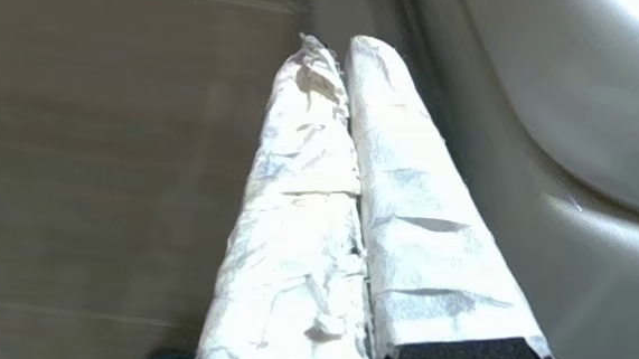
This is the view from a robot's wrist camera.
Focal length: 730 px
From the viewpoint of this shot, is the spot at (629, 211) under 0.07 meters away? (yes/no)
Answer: No
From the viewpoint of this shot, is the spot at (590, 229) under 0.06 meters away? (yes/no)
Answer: No
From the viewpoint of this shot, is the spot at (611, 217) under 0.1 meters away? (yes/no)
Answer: No
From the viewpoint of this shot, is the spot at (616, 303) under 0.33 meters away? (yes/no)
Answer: Yes
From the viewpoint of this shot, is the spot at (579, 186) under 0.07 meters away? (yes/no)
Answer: No
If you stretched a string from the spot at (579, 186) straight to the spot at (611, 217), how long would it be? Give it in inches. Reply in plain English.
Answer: The straight-line distance between the spot at (579, 186) and the spot at (611, 217) is 0.3 inches.
